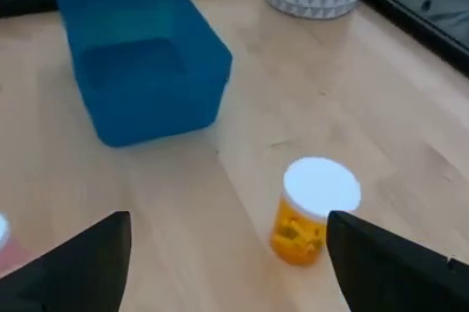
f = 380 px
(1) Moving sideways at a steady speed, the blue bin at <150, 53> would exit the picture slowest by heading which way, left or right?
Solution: Right.
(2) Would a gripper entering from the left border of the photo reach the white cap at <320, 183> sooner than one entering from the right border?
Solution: No.
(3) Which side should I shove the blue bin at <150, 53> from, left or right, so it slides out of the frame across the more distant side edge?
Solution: Left.
